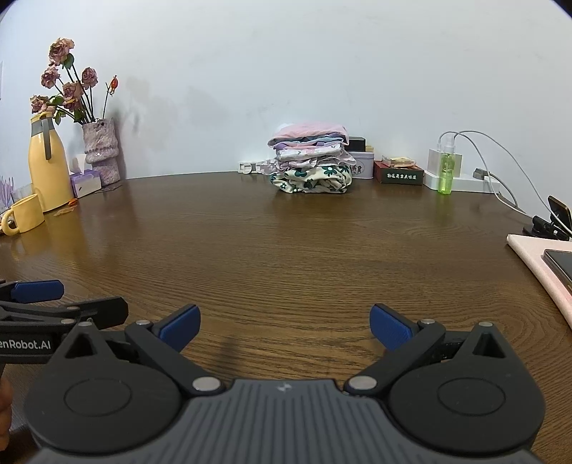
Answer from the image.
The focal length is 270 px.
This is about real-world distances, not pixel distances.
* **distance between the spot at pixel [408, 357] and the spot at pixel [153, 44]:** 39.1 in
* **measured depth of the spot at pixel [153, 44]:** 24.0 in
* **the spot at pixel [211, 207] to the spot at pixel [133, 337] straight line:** 16.2 in
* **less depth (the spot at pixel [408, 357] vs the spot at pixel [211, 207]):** the spot at pixel [408, 357]
